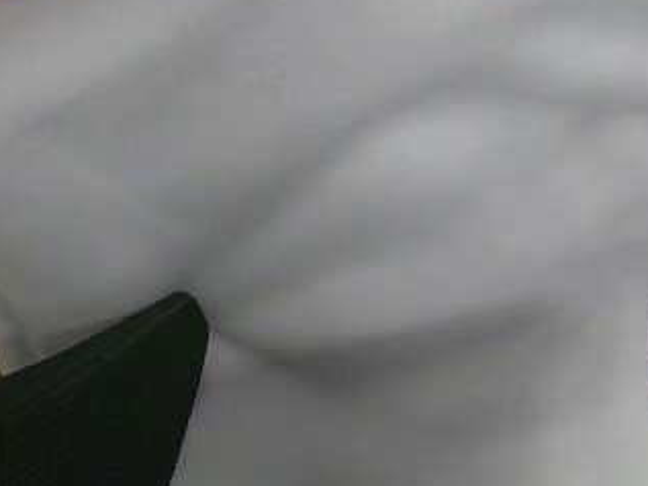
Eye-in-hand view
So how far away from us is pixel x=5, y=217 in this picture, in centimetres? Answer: 12.1
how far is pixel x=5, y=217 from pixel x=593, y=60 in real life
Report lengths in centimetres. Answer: 10.9
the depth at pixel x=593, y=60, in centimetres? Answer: 15.4
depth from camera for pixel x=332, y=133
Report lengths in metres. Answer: 0.138
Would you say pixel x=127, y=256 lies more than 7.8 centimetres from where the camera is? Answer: Yes
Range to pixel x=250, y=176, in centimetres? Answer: 13.6
